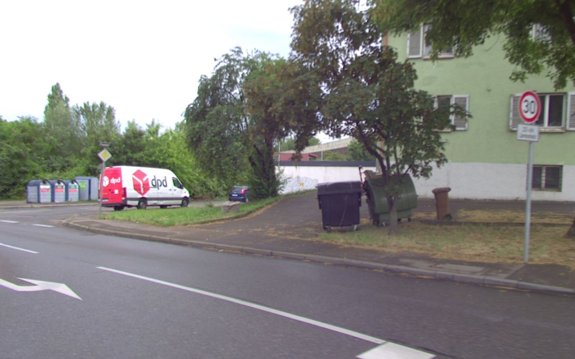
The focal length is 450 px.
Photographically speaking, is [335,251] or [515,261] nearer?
[515,261]

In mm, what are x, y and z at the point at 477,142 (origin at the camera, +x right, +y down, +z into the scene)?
(7336, -1383, 17138)

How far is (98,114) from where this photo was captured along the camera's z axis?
4672 centimetres

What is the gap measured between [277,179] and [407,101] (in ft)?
35.8

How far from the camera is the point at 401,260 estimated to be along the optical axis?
8.96m

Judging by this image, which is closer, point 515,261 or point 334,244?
point 515,261

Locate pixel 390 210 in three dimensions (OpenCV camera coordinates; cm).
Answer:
(275, 80, 1180)

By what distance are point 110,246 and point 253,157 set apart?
32.3 feet

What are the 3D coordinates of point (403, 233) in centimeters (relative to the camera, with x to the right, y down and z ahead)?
(312, 141, 1196)

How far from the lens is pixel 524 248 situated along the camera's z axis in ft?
30.6

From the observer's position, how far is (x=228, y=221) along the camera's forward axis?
53.1 feet

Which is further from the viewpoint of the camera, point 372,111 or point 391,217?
point 391,217

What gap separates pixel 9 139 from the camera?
140 ft

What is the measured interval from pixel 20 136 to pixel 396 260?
38376 millimetres

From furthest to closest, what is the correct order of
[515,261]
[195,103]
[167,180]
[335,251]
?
[167,180]
[195,103]
[335,251]
[515,261]

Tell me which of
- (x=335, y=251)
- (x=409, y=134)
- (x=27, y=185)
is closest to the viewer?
(x=335, y=251)

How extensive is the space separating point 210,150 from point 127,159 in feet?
80.2

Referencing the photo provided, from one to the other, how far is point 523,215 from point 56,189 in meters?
31.4

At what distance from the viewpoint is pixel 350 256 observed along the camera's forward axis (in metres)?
9.52

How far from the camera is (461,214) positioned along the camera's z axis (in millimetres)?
14124

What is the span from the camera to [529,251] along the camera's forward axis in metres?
8.39

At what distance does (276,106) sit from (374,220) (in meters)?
5.02

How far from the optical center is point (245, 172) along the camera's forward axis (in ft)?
63.5
